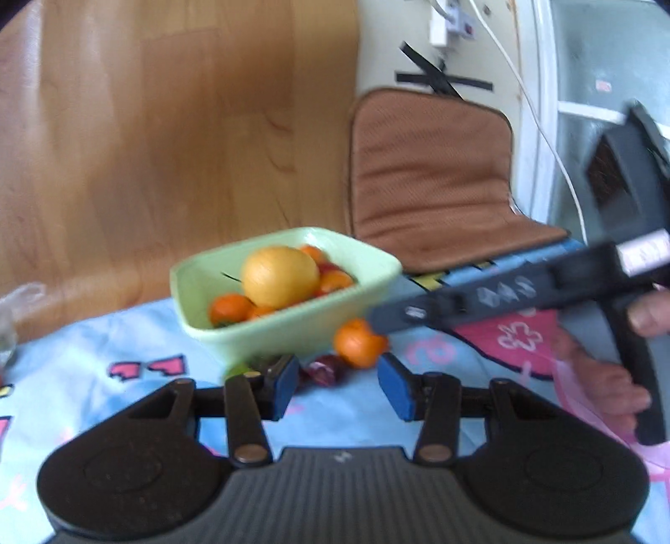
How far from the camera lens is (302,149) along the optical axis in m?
0.380

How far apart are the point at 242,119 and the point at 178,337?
0.257 meters

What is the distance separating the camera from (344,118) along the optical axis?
38.0 cm

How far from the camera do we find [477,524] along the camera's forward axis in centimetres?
3.7

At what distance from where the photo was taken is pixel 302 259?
0.862 ft

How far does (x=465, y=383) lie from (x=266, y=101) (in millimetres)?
361

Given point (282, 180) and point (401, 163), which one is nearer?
point (282, 180)

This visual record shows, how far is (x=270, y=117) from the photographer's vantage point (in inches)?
13.19

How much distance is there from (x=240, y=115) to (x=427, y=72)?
0.299m

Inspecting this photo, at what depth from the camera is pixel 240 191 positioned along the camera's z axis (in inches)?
14.63

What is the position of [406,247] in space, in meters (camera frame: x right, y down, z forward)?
(0.082, -0.053, 0.400)

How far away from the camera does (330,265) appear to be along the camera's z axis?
315 millimetres

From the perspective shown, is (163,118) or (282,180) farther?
(282,180)

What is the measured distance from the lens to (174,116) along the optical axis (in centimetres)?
27.8

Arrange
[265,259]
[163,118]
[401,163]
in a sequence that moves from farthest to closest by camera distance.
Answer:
[401,163] → [163,118] → [265,259]

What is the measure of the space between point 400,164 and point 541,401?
41.7 cm

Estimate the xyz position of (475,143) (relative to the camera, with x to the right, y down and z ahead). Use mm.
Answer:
(234, -255, 473)

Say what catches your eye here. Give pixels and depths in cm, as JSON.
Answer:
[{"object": "dark fruit", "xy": [323, 370], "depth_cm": 19.6}]
